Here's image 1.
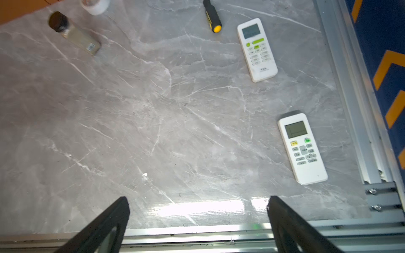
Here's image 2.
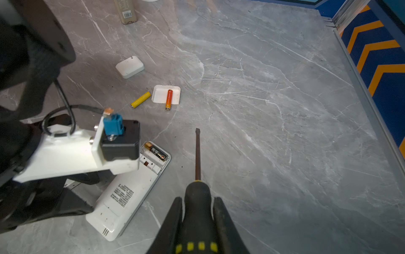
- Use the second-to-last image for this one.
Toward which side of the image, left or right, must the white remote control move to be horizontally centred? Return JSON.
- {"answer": "left"}
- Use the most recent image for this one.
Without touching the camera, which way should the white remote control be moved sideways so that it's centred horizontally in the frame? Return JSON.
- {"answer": "right"}
